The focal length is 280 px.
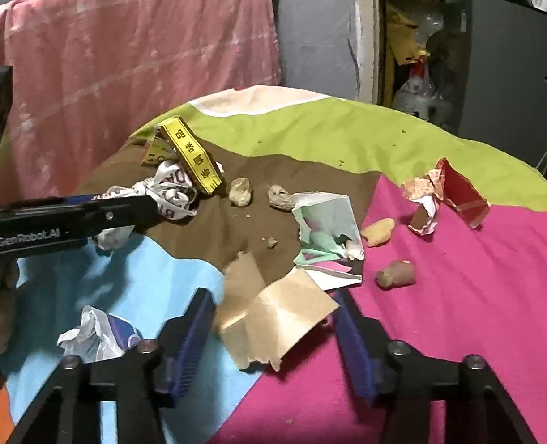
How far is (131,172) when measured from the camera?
0.24 m

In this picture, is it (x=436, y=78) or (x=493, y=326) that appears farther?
(x=436, y=78)

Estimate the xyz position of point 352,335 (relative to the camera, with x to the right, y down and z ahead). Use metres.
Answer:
(0.028, 0.040, 0.088)

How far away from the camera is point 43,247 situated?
0.291ft

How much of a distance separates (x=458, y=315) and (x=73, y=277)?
24.4 cm

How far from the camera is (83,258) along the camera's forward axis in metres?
0.17

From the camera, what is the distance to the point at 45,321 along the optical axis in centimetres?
13.1

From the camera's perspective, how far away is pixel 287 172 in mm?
232

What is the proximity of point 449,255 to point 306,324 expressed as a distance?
11.1 cm

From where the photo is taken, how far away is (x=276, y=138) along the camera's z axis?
289 millimetres

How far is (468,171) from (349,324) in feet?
0.68

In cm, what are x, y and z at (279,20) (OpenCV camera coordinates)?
(2.0, -53.7, 59.2)

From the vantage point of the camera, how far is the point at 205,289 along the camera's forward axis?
111 mm

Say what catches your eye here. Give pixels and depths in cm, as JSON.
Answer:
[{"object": "yellow carton", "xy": [191, 156], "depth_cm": 17.8}, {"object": "pink cloth", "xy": [114, 59], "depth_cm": 25.7}, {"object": "torn brown paper", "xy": [272, 317], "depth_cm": 9.6}, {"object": "round table", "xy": [472, 327], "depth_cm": 10.8}, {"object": "green-white paper", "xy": [325, 233], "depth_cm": 15.5}, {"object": "red wrapper", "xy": [450, 192], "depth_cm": 16.7}]

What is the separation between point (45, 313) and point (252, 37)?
1.927ft

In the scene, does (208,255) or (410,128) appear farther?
(410,128)

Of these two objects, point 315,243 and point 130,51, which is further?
point 130,51

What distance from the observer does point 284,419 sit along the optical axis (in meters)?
0.09
